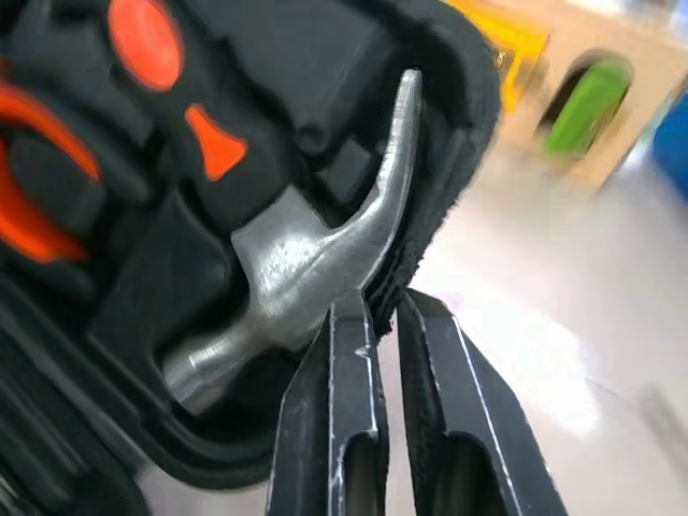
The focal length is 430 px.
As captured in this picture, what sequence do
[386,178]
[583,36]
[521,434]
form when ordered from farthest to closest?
[583,36]
[386,178]
[521,434]

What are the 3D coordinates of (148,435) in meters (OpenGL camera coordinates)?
(-0.055, -0.051, -0.120)

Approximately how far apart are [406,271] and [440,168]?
0.03 meters

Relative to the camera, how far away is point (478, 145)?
9.9 centimetres

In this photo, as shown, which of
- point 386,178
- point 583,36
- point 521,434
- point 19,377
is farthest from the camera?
point 583,36

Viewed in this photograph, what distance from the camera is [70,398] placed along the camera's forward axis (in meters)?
0.12

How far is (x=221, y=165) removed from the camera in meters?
0.12

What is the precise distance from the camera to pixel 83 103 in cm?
12.7

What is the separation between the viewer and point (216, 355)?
0.12 meters

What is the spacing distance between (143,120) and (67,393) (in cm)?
8.4

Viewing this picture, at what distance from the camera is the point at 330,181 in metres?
0.12

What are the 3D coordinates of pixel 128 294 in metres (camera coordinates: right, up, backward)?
(-0.066, -0.011, -0.131)

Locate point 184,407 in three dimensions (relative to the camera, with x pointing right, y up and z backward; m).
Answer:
(-0.044, -0.042, -0.119)

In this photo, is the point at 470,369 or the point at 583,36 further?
the point at 583,36

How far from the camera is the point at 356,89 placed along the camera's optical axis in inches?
4.23

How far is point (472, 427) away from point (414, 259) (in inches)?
1.88

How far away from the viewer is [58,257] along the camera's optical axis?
14.2 cm

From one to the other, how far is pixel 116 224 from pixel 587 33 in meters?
0.31

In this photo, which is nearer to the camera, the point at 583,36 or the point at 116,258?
the point at 116,258

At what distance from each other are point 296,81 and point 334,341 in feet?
0.24

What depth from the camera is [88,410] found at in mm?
122

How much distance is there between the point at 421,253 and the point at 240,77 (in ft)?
0.23

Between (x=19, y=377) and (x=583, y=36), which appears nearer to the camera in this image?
(x=19, y=377)
